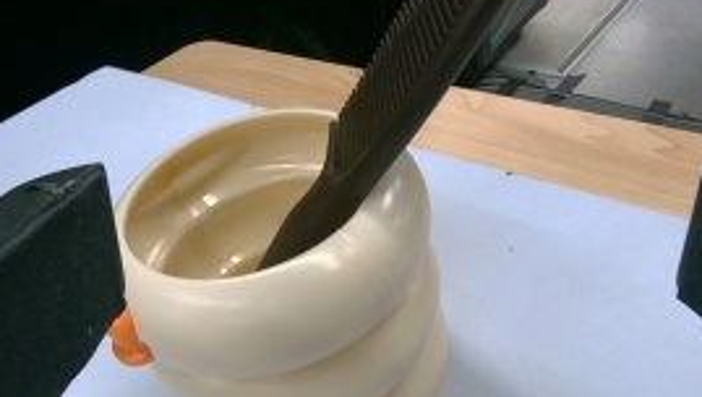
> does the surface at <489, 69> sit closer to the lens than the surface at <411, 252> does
no
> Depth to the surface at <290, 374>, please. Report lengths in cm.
15.8
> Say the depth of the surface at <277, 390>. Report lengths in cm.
16.0
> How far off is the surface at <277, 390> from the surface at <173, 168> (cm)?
8.4
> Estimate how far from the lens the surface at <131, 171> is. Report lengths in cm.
38.2
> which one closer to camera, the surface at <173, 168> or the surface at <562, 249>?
surface at <173, 168>
